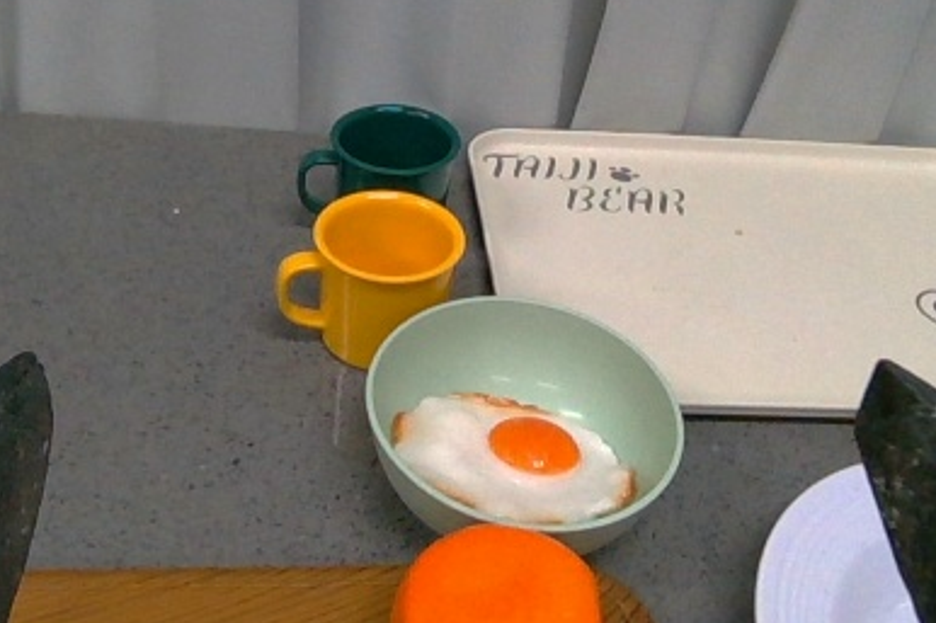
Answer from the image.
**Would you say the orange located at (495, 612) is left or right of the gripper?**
Right

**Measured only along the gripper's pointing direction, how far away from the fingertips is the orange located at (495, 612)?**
About 0.126 m

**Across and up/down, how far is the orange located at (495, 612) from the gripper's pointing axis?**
Right by 0.035 m, down by 0.200 m

